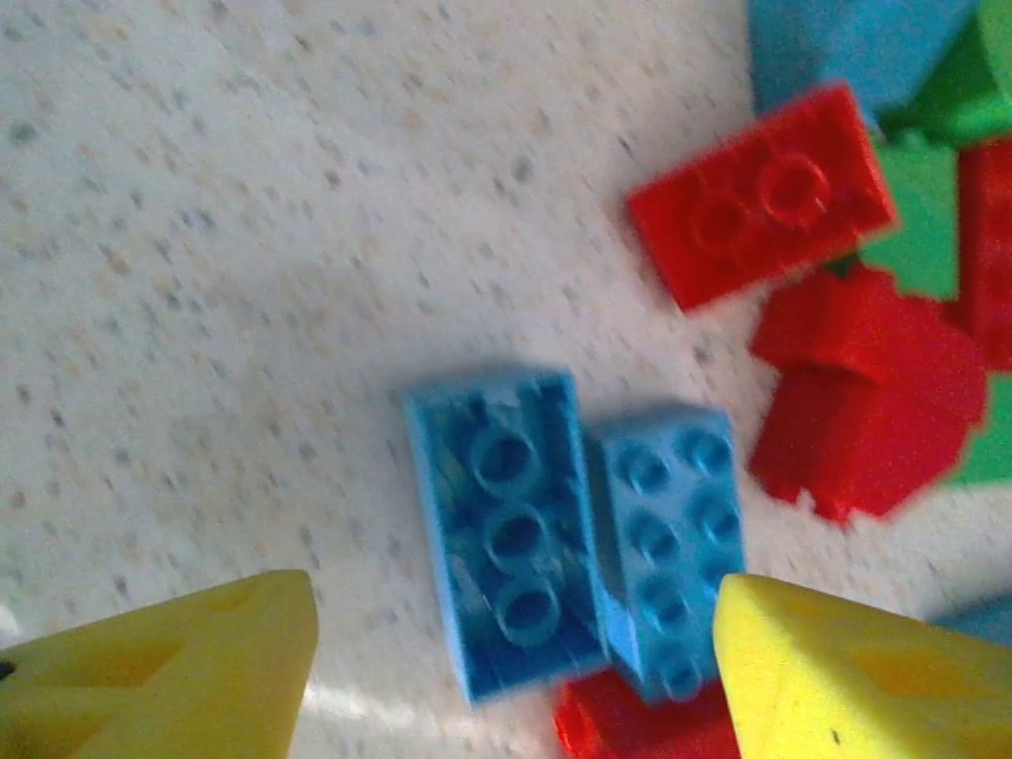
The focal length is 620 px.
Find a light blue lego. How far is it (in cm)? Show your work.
Pixel: (497, 446)
Endpoints: (430, 545), (588, 518)
Span in the image = √((588 - 430)² + (545 - 518)²) = 160 px
Real span ≈ 3.2 cm
Distance = focal length · real span / span in the image = 620 · 3.2 / 160 = 12.4 cm
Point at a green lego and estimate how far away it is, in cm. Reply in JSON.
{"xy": [960, 109], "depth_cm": 14.6}
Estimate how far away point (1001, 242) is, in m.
0.158
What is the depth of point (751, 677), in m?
0.081
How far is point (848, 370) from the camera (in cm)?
13.9
